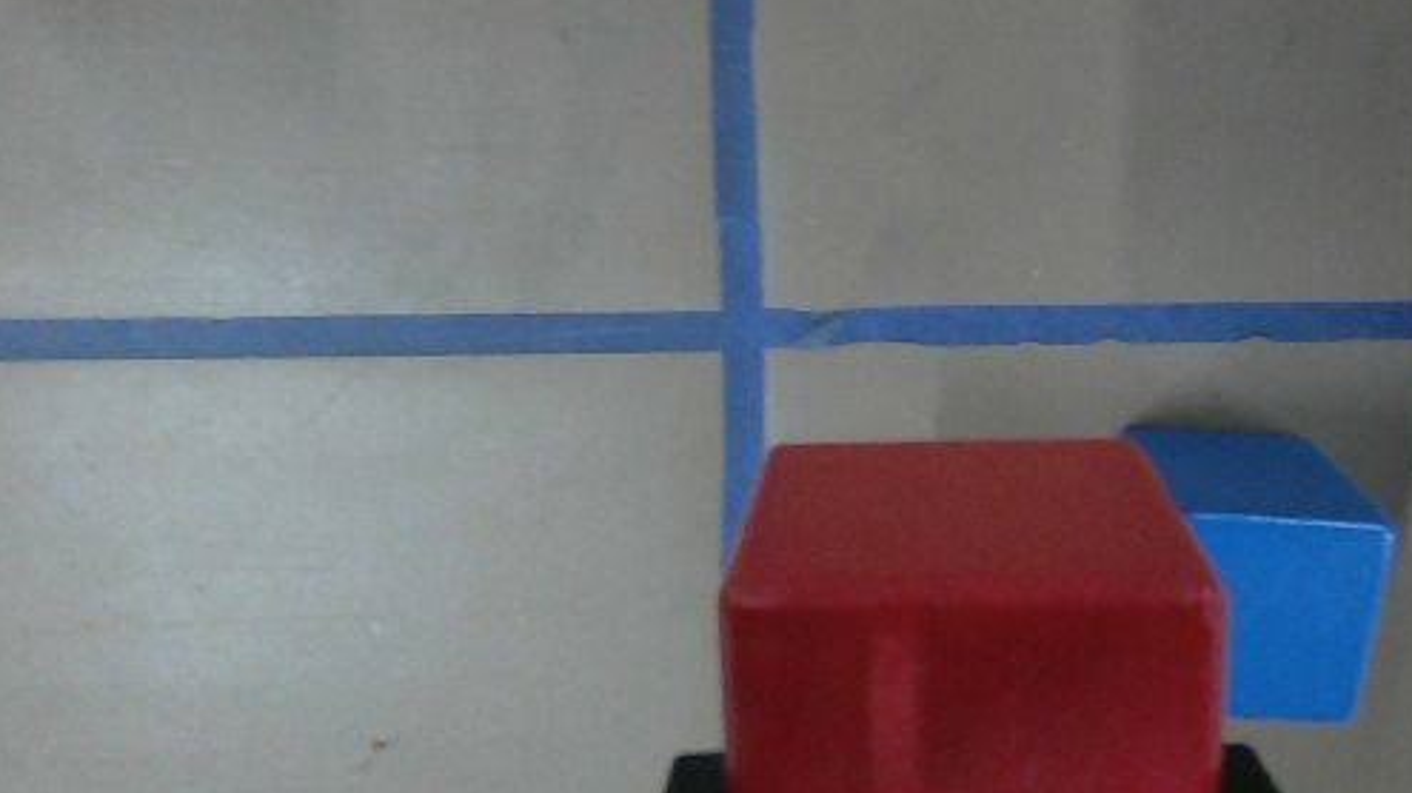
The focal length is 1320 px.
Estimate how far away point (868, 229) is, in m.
0.304
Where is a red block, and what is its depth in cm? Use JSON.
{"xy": [971, 728], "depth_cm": 12.9}
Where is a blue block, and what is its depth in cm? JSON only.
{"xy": [1270, 557], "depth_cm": 27.8}
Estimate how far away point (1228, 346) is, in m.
0.317
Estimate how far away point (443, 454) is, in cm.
31.4
